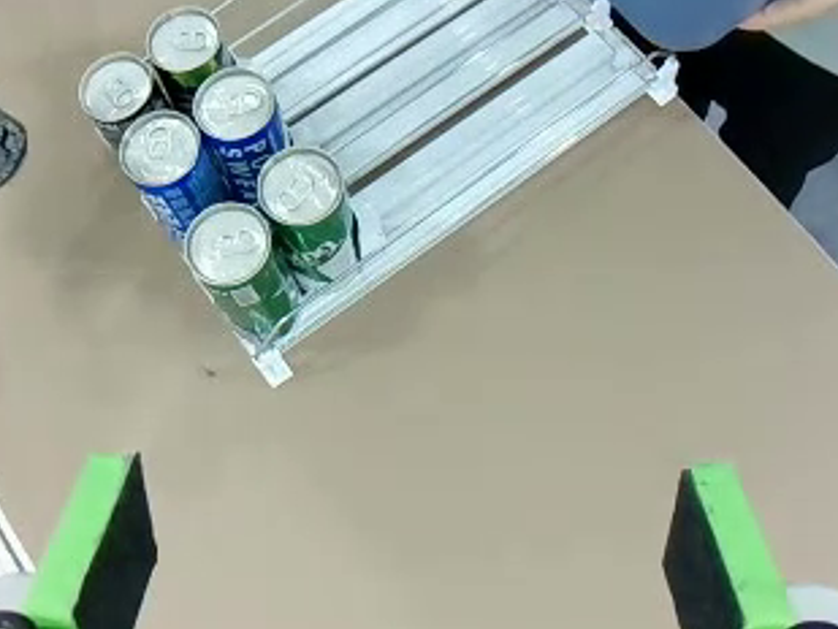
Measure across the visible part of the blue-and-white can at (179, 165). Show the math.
True span ≈ 4.5 cm
Opposite edges: (142, 190), (204, 150)
Span in the image = sqrt((204 - 142)^2 + (190 - 150)^2) = 74 px
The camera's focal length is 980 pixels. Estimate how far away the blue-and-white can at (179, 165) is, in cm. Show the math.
Depth = focal length * true span / span in the image = 980 * 4.5 / 74 = 59.6 cm
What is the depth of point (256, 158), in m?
0.614
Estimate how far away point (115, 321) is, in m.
0.695
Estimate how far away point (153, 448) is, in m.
0.657
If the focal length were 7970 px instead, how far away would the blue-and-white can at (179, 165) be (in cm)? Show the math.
Depth = focal length * true span / span in the image = 7970 * 4.5 / 74 = 484.7 cm
